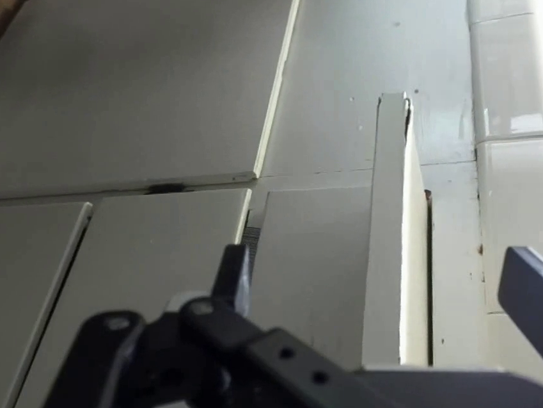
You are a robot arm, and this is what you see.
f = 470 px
Where along the depth axis is the point at (167, 235), counting from the camera, in m? Round it. -> The camera sees the point at (167, 235) at a depth of 0.50m.
Is distance camera to the point at (377, 0) smaller than 0.39m? Yes or no? -> no
Give an estimate of the distance between the point at (60, 254) and the point at (363, 287). Give it in m. Round it. -> Taking depth into account, the point at (60, 254) and the point at (363, 287) are 0.35m apart.
Find the depth of the point at (165, 344). Give it in m. Round it. -> In camera coordinates, the point at (165, 344) has a depth of 0.11m.
Could you figure out which of the point at (291, 89) and the point at (490, 281) is farther away? -> Ranking the point at (291, 89) and the point at (490, 281) by depth, the farther comes out as the point at (291, 89).
Estimate how far from the lens the point at (60, 254) is. Give it in m. Round it. -> The point at (60, 254) appears at a camera distance of 0.54m.
